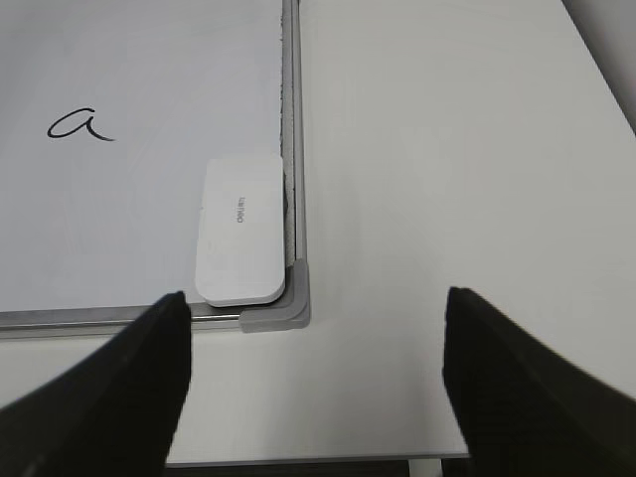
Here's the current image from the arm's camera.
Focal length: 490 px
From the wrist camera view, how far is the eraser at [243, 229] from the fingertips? The gap is 242 millimeters.
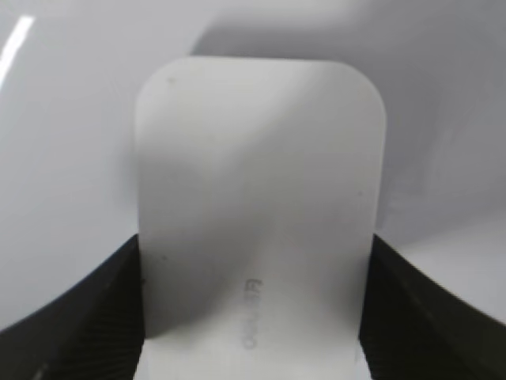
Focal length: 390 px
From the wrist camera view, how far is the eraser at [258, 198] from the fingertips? The gap is 31 millimeters.
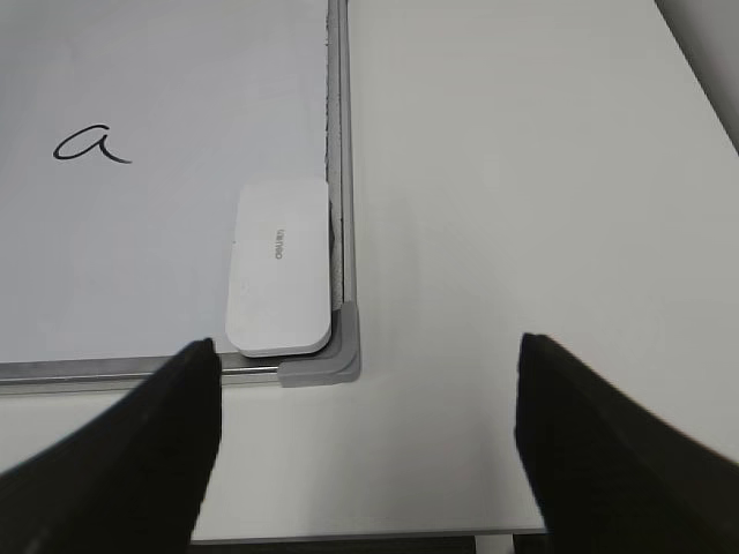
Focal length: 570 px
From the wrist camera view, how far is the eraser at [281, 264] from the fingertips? The gap is 239 millimeters.
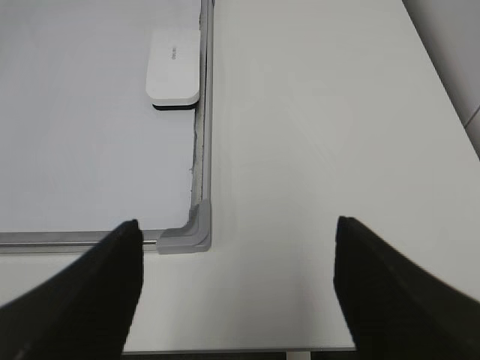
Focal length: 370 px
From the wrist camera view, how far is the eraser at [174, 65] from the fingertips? The gap is 370 millimeters.
